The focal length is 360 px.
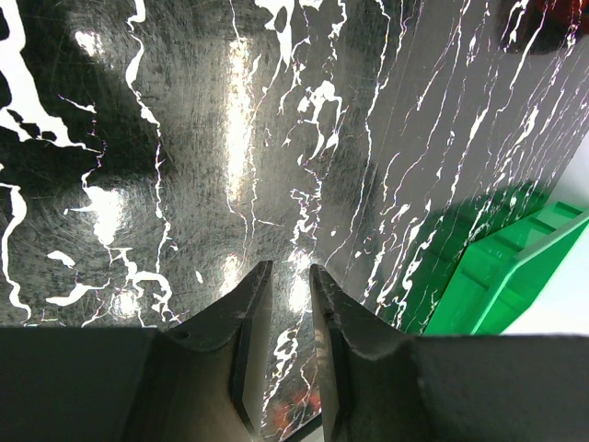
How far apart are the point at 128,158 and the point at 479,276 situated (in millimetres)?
442

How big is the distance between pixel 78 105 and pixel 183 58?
41 mm

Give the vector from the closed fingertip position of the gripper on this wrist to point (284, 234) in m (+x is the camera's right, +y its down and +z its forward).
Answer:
(-0.005, -0.013, 0.076)

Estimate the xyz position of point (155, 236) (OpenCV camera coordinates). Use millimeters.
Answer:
(-66, 6, 167)

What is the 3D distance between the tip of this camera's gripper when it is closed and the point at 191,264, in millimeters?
67

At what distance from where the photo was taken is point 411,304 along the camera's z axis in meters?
0.450

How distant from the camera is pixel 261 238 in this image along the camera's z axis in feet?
0.702

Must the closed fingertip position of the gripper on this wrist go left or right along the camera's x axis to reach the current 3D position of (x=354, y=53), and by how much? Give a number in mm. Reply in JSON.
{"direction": "right", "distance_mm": 33}

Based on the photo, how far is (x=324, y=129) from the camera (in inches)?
7.88

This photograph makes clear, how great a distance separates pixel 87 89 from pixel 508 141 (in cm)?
39.2

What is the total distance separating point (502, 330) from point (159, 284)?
691 mm

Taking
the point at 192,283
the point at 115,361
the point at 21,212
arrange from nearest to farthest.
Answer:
1. the point at 115,361
2. the point at 21,212
3. the point at 192,283

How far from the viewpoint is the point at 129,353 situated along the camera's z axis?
34 millimetres

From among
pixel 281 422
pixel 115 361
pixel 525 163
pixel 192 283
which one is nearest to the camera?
pixel 115 361

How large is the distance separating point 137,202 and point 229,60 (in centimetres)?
7.1

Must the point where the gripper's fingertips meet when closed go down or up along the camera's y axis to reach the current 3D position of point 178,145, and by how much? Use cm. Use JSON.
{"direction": "up", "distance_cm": 5.3}

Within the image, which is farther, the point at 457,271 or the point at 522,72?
the point at 457,271

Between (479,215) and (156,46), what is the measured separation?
418mm

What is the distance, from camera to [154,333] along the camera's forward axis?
1.58 inches

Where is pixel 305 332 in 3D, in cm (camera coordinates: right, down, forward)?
(0.8, 9.4, 31.0)

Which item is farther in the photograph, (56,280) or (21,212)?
(56,280)

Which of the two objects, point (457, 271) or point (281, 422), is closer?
point (281, 422)

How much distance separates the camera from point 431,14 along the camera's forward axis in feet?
0.676

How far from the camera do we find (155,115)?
0.458ft

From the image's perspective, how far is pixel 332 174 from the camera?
22.5 centimetres

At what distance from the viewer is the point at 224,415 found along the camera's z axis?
0.066 m

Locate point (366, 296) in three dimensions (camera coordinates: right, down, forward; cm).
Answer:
(6.9, 7.0, 35.2)
